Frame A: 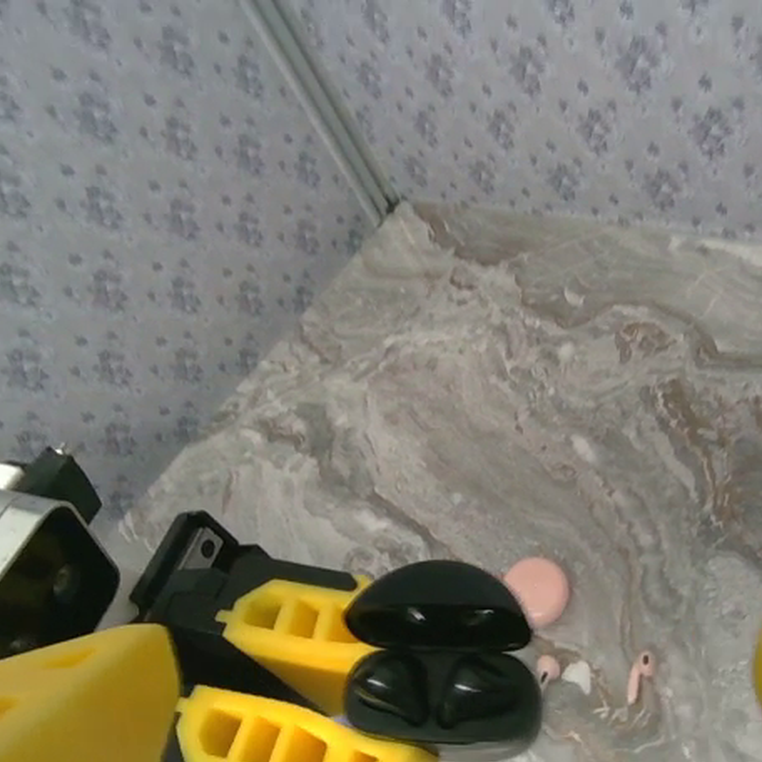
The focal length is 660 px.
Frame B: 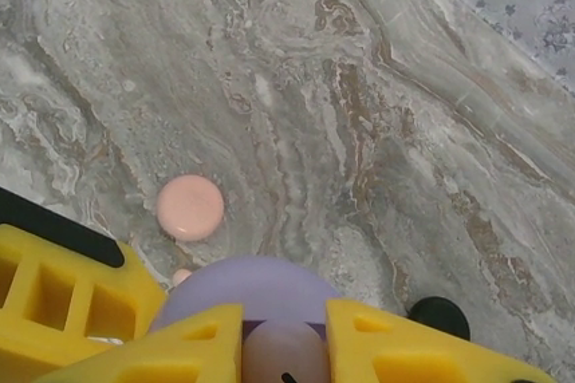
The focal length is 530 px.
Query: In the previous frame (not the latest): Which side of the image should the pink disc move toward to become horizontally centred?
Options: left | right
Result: left
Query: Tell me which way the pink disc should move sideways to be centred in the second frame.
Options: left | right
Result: right
